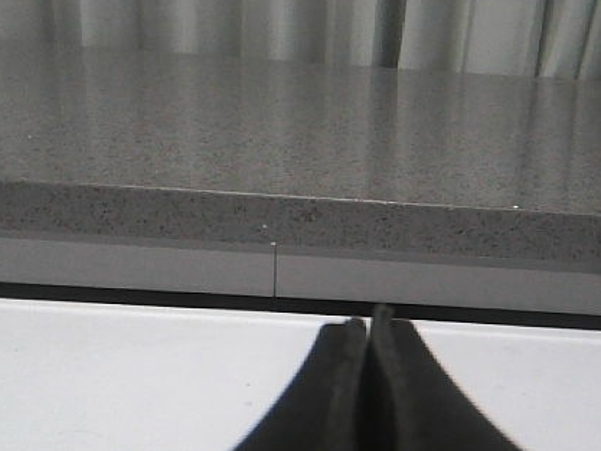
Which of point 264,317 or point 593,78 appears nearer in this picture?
point 264,317

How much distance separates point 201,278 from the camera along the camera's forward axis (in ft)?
1.834

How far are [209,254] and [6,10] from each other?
2.520 ft

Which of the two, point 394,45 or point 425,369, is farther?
point 394,45

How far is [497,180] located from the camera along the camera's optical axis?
1.851 ft

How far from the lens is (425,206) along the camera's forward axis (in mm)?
506

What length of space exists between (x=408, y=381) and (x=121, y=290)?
0.501 meters

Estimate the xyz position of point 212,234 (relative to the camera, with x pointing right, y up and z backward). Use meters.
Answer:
(-0.065, -0.006, -0.532)

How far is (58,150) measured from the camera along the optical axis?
60.4 cm

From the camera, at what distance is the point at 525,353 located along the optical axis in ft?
1.650

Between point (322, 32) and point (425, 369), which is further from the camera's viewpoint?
point (322, 32)

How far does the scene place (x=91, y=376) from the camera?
1.554ft

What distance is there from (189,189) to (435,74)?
616 millimetres

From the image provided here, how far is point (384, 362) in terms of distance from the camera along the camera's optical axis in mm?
104

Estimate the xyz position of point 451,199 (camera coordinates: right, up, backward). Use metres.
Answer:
(0.112, 0.019, -0.517)

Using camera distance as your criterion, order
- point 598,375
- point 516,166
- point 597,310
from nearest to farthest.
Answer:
point 598,375
point 597,310
point 516,166

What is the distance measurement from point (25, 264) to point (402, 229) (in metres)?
0.290

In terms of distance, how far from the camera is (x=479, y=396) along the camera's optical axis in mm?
455

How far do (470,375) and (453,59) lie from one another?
74.0cm

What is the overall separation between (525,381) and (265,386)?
0.572ft

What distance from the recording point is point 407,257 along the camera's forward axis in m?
0.528

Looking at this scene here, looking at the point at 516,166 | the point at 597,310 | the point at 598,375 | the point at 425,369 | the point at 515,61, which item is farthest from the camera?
the point at 515,61

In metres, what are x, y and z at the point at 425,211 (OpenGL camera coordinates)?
(0.091, 0.010, -0.508)
